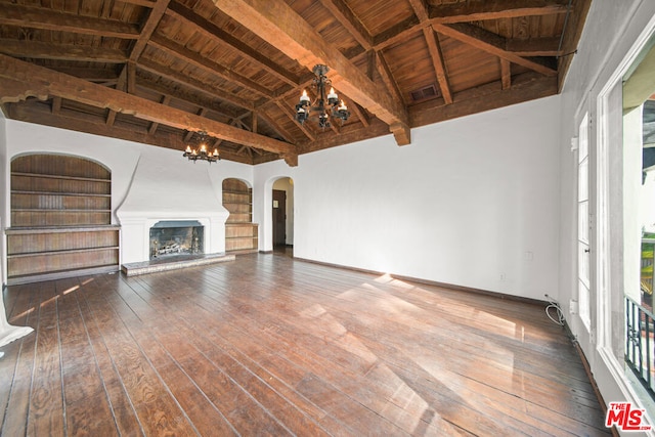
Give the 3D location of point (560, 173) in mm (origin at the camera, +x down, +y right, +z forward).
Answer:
(-621, 3211, 3318)

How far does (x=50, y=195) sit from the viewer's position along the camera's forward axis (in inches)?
202

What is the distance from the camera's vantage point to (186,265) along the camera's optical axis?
5.93m

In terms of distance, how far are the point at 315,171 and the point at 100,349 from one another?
17.5ft

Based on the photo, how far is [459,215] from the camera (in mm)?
4246

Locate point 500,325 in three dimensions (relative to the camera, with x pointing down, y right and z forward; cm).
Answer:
(130, 211, 292)

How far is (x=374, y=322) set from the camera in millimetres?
2982

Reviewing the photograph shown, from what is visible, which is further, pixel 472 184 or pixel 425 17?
pixel 472 184

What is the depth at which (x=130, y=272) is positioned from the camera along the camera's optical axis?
16.7 ft

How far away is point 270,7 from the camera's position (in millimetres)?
2254

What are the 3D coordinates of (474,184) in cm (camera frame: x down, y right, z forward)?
(-57, 250, 409)

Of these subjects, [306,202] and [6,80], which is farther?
[306,202]

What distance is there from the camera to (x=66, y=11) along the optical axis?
320 cm

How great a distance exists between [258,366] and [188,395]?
540 mm

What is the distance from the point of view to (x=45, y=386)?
1.86m

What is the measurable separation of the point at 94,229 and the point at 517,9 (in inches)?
318

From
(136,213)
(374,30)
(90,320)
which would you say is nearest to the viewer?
(90,320)

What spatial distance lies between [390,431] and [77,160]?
771 centimetres

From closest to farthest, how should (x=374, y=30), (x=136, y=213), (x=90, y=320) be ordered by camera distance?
(x=90, y=320), (x=374, y=30), (x=136, y=213)

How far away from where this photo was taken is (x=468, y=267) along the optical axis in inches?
164

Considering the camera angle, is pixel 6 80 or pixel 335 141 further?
pixel 335 141

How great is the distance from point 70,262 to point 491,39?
8.76m

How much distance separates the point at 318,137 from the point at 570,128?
491 cm
